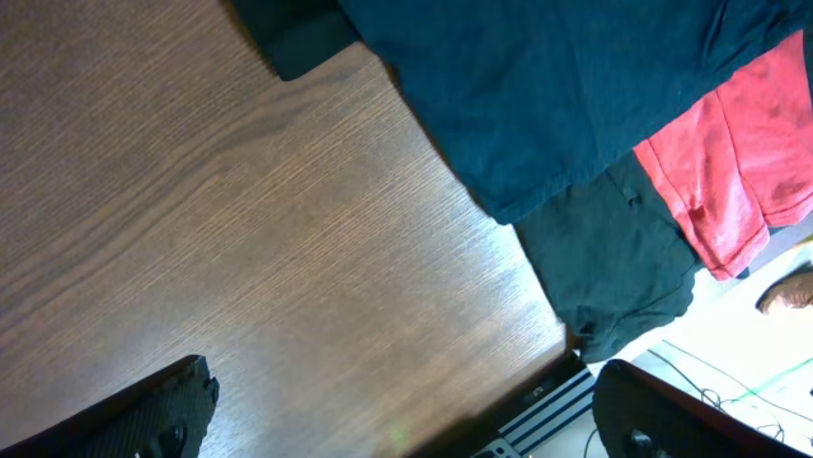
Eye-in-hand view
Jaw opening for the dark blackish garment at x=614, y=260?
4.7 inches
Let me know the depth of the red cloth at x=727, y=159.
12.4 inches
